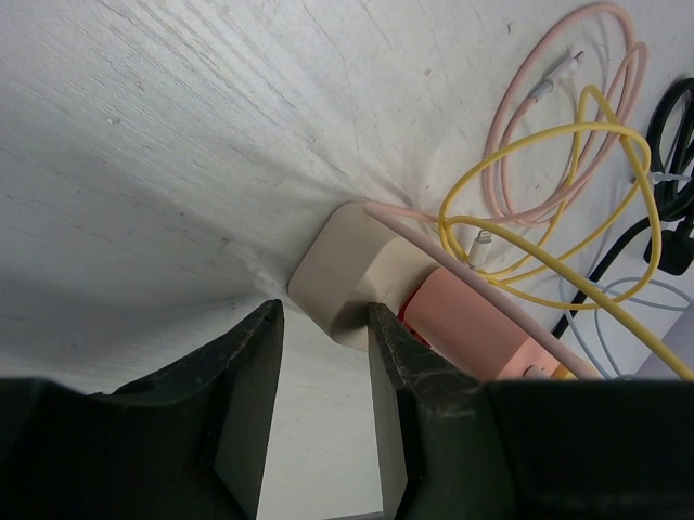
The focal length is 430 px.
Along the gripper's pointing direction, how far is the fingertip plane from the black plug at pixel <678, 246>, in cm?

17.9 cm.

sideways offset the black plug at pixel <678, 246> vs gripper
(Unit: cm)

31.6 cm to the right.

